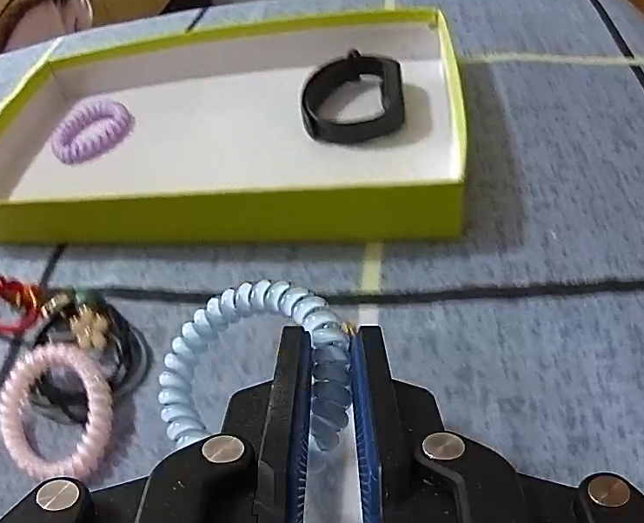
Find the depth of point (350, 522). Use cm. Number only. 14.8
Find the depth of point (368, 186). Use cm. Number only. 19.2
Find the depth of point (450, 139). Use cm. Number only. 24.8
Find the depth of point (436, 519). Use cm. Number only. 6.6
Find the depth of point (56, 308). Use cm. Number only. 20.2
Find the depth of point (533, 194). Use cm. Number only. 21.7
